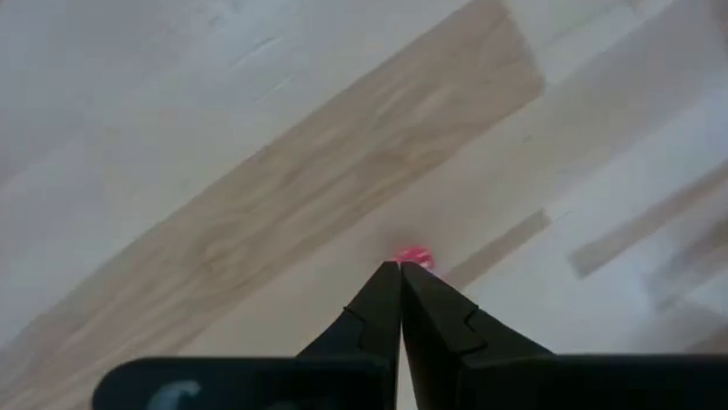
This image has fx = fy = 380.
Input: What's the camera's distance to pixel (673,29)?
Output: 15.3 cm
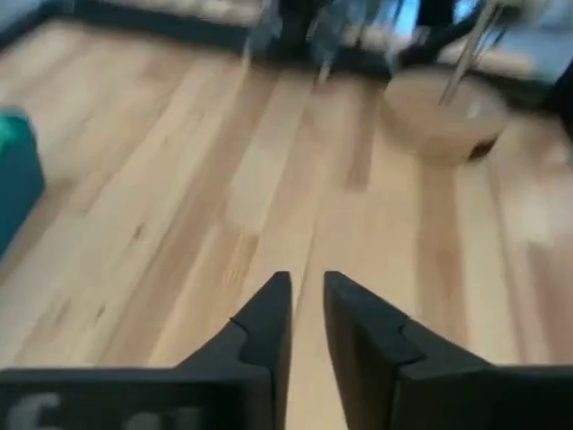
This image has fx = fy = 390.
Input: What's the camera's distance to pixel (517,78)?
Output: 52.9 cm
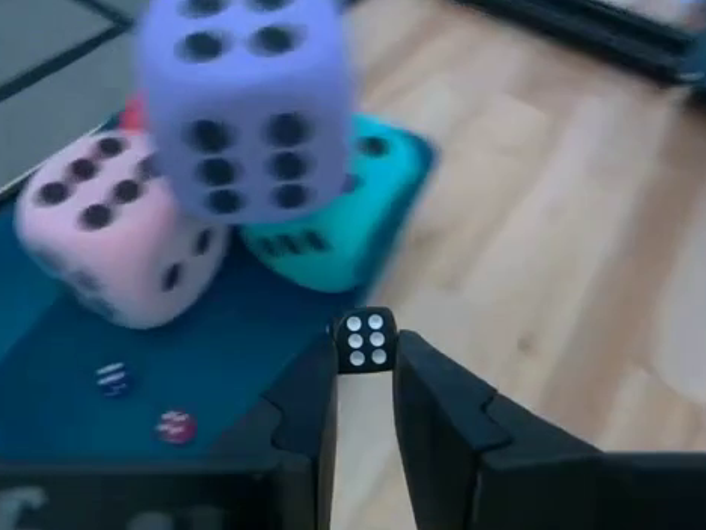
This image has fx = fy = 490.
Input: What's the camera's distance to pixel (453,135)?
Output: 40.1 cm
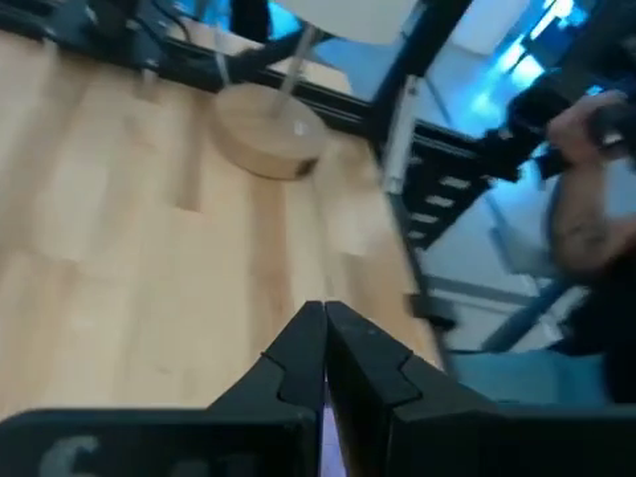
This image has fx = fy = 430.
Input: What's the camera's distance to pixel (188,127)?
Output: 47.6 cm
